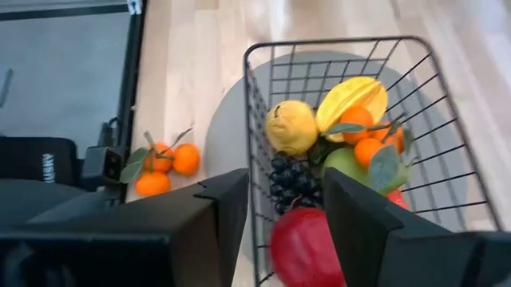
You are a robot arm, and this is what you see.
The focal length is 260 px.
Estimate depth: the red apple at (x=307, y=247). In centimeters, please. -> 20.6 cm
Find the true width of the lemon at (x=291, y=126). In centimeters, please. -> 6.8 cm
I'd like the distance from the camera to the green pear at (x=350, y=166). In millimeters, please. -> 291 mm
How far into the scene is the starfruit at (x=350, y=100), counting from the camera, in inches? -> 12.3 in
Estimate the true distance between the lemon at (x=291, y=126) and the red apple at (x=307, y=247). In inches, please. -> 5.9 in
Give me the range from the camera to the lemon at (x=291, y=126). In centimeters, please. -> 31.3 cm
